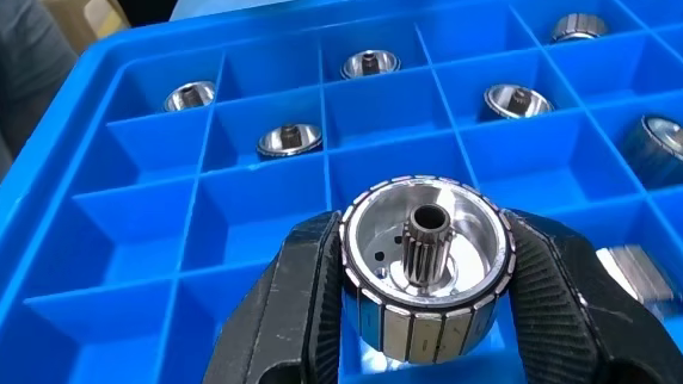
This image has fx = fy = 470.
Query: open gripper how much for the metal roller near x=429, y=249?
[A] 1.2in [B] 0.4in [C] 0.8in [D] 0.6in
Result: [A]
